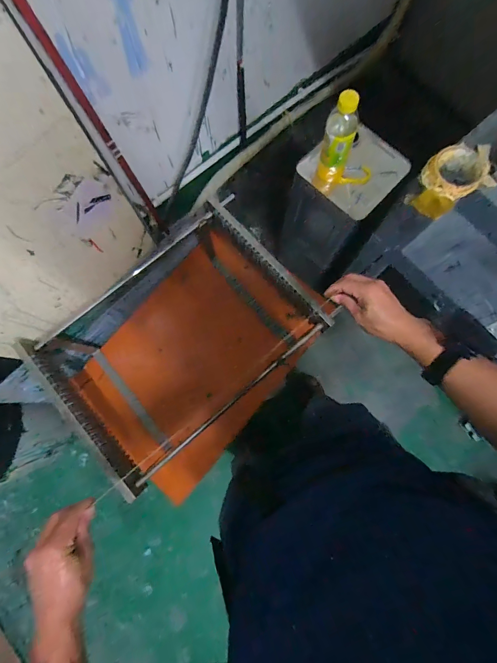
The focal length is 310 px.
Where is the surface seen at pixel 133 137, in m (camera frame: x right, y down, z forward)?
(-0.380, -0.638, 1.008)

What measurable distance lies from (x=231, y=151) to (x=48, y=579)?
1462 mm

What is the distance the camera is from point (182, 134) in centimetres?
114.9

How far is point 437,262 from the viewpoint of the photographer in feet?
2.174

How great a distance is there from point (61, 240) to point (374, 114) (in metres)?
1.652

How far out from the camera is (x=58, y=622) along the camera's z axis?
1.139 feet

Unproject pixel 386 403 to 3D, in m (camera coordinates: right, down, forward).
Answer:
(0.586, 0.304, 1.303)

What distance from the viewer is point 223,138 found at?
1.274 metres

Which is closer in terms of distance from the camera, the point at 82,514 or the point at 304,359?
the point at 82,514

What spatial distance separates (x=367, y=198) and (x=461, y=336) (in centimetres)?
56.7

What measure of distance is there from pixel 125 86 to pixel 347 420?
1065mm

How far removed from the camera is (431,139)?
1354mm

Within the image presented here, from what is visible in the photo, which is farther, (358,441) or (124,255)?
(124,255)

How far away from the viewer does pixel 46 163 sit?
0.467 metres

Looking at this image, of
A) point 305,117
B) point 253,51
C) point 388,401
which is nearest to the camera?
point 253,51

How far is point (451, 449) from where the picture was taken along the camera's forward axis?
1124 mm

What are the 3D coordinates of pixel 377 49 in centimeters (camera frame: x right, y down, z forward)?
(57.4, -125.7, 136.5)

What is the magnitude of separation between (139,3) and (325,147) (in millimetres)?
569

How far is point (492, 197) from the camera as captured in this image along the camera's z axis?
0.541 meters

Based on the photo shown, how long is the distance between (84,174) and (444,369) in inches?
25.23

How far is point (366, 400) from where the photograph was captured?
1.362m

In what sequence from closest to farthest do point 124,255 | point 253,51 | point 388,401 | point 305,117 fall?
point 124,255 → point 253,51 → point 388,401 → point 305,117

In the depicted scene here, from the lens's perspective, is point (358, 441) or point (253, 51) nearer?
point (358, 441)
